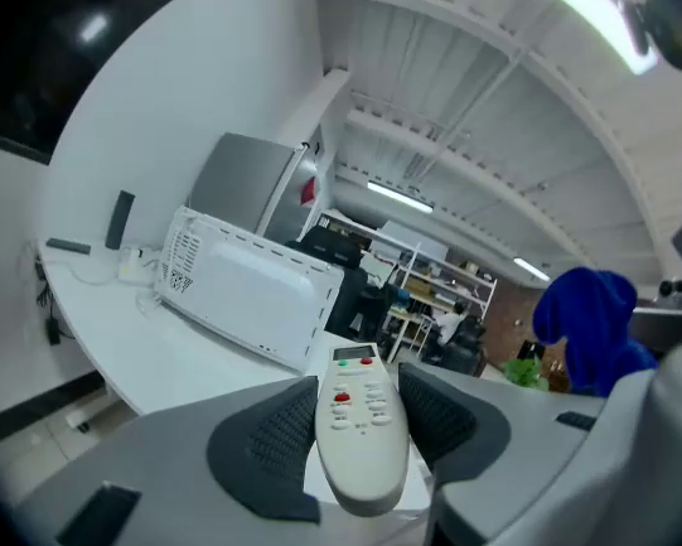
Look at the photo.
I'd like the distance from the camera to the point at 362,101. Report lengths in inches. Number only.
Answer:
71.2
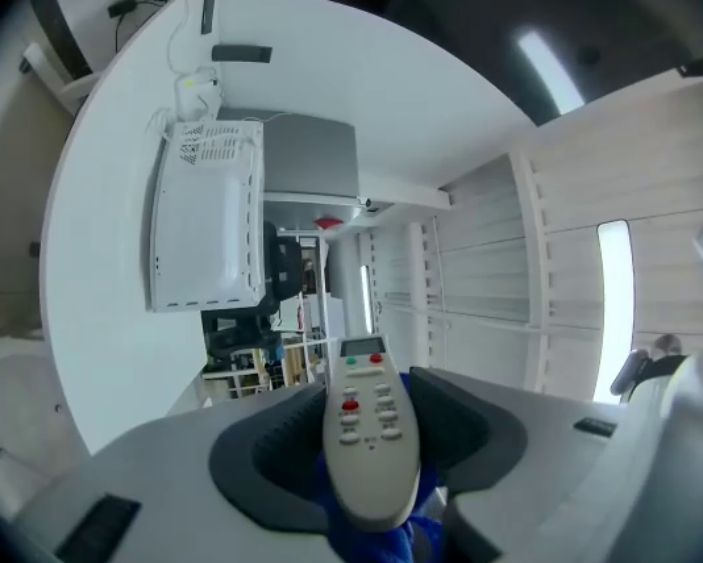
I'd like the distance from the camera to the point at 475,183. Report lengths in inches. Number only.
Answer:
66.9
